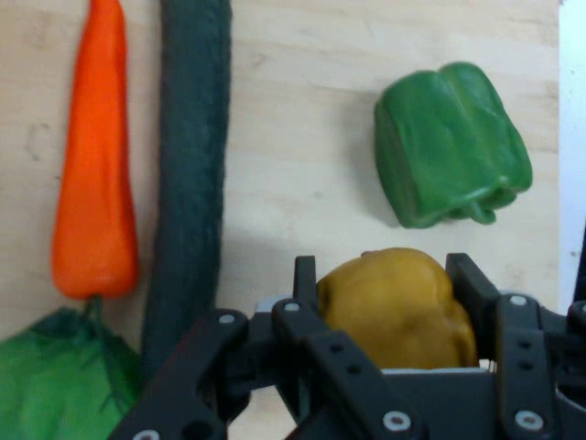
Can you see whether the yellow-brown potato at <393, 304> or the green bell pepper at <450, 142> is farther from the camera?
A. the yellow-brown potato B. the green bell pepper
B.

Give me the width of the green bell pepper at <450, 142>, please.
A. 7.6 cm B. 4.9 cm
A.

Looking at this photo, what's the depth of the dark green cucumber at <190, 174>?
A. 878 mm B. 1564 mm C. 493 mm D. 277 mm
D.

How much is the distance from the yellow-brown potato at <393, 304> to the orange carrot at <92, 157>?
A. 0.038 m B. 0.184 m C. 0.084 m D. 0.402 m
B.

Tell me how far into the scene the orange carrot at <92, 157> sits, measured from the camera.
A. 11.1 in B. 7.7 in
A.

